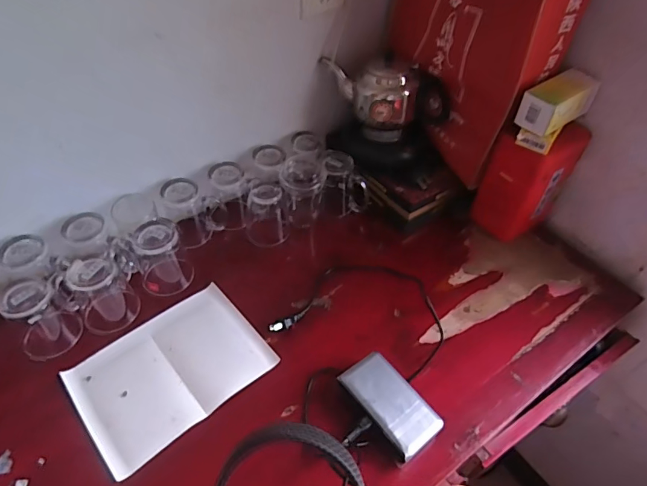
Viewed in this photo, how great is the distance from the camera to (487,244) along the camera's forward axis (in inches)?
31.30

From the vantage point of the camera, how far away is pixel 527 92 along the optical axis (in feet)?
2.141

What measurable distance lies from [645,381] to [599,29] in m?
0.656

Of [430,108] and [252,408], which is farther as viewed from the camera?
[430,108]

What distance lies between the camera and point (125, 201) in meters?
0.712

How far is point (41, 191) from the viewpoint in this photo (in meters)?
0.646

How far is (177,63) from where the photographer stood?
67.5 centimetres

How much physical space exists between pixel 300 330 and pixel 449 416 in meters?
0.239

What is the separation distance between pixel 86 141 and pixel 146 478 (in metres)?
0.466

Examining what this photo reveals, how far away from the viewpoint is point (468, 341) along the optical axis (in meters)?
0.672

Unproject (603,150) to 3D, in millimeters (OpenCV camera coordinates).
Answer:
(465, -154, 742)

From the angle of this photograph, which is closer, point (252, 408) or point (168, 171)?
point (252, 408)

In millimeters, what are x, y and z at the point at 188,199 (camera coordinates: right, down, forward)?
(-224, -73, 741)

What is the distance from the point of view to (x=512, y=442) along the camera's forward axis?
61.7 cm

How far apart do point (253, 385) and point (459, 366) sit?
0.295 m

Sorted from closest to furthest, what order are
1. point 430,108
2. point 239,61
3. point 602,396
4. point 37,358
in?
point 37,358 → point 239,61 → point 430,108 → point 602,396

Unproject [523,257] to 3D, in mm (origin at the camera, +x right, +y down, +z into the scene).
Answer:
(347, 25, 775)

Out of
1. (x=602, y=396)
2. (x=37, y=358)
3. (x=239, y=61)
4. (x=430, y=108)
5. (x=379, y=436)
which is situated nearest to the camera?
(x=379, y=436)

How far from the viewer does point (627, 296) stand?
2.416 ft

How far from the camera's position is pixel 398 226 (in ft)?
2.827

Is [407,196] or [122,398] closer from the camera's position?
[122,398]

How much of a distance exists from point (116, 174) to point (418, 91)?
51.2cm

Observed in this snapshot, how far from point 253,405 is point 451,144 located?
55.6 centimetres
